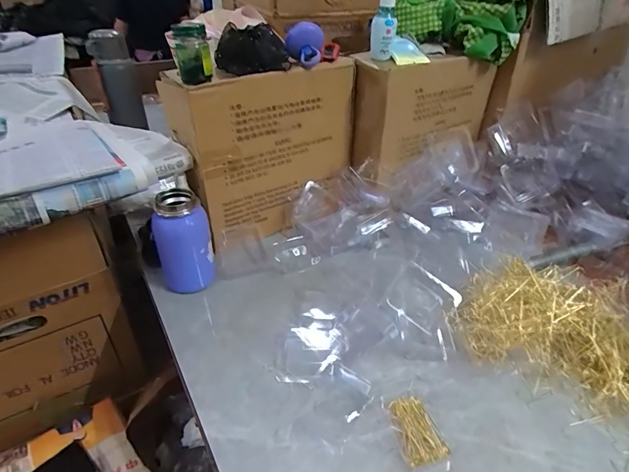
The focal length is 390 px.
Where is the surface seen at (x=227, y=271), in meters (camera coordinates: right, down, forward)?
(-0.140, 0.058, 0.626)

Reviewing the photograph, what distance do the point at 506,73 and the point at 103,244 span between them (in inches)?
30.51

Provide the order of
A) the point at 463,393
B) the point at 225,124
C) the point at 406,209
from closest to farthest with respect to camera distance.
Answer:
the point at 463,393 → the point at 225,124 → the point at 406,209

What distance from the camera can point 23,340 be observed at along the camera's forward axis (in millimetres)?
630

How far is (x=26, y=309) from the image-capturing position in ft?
1.973

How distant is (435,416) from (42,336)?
2.029 ft

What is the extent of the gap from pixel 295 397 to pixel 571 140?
0.676 m

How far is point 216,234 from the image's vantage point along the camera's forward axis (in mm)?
635

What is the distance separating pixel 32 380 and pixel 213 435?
464mm

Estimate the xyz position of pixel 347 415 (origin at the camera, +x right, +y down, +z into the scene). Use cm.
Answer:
(3.7, 19.7, 42.8)

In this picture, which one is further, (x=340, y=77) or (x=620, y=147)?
(x=620, y=147)

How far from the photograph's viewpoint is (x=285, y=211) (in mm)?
699

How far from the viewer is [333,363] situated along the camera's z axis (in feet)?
1.582

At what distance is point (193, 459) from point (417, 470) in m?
0.473

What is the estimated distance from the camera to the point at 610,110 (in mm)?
685

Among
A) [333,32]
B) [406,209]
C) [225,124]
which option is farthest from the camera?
[333,32]

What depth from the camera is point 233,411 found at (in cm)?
43.3

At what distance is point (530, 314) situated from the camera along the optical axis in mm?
475

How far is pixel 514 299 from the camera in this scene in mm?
489

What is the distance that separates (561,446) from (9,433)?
0.870m

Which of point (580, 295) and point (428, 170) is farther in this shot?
point (428, 170)

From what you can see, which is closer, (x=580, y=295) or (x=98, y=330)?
(x=580, y=295)

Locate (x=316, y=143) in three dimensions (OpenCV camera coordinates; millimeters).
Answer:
(3, -160, 673)
